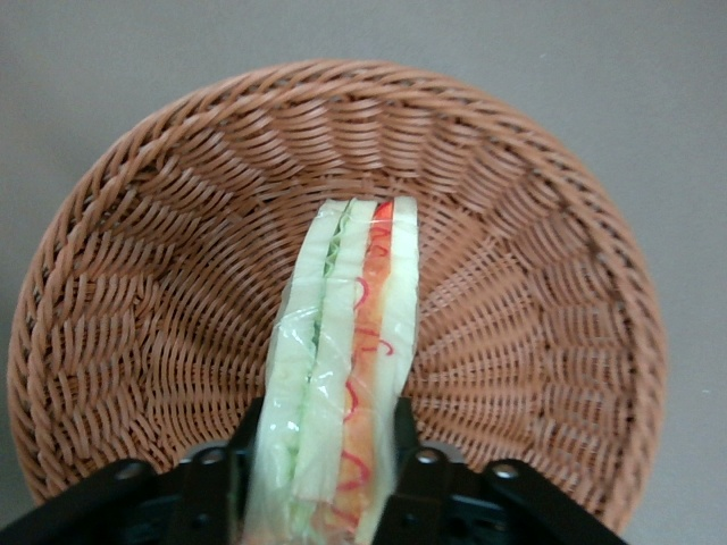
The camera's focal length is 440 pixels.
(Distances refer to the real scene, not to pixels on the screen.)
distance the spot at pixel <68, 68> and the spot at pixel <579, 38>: approx. 267 mm
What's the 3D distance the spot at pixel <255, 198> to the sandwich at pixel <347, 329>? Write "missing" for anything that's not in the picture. approx. 107 mm
